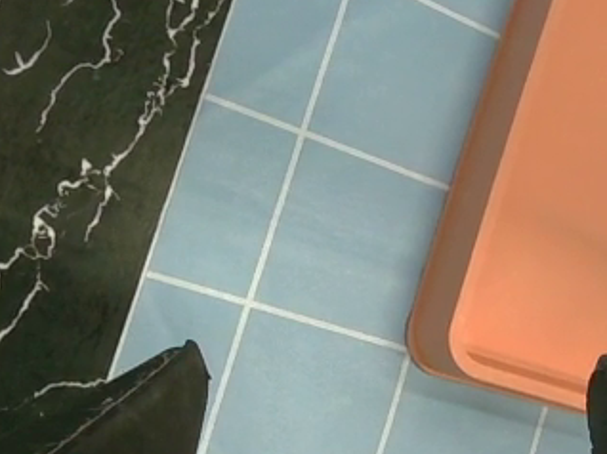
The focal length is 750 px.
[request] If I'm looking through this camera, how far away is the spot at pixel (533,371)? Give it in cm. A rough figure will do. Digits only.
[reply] 35
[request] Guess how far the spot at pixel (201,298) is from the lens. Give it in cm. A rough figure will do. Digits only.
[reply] 34
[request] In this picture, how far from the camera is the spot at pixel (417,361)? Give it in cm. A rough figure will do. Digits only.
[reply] 35
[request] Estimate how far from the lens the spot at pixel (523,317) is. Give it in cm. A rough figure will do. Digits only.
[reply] 36
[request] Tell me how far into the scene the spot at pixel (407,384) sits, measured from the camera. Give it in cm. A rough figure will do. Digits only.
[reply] 36
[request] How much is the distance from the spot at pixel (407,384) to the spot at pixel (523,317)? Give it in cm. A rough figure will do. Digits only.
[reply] 7
